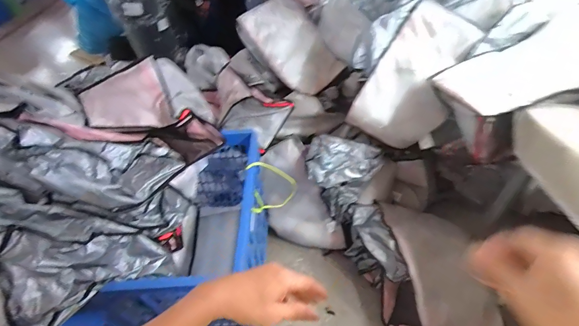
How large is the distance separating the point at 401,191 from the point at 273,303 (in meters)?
1.15

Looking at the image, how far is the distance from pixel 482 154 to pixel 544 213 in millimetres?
296

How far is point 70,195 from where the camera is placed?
722 millimetres

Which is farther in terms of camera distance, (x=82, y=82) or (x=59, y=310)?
(x=82, y=82)

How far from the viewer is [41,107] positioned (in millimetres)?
810

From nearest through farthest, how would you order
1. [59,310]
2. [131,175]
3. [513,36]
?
[59,310] → [131,175] → [513,36]

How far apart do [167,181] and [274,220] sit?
0.63 metres

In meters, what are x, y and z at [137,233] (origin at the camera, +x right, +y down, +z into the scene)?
(-0.423, 0.195, 0.834)

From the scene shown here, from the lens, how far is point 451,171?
1.47 metres

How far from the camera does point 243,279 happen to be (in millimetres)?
380

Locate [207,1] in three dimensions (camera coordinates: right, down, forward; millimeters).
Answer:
(-597, -1175, 2182)

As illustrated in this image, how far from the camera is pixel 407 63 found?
3.931ft

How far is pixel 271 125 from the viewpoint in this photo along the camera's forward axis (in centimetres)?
136.6

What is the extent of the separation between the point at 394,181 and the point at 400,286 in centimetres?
44.9

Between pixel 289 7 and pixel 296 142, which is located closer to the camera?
pixel 296 142

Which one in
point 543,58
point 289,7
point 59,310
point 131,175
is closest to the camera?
point 59,310

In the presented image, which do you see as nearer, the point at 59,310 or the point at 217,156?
the point at 59,310

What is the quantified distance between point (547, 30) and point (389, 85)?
0.53m

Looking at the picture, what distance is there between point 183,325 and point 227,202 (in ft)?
3.52

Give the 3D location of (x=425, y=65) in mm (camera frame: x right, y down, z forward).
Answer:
(539, -387, 1189)

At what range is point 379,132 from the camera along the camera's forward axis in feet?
4.06

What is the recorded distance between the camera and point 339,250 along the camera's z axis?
1331 millimetres

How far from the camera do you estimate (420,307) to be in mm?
992
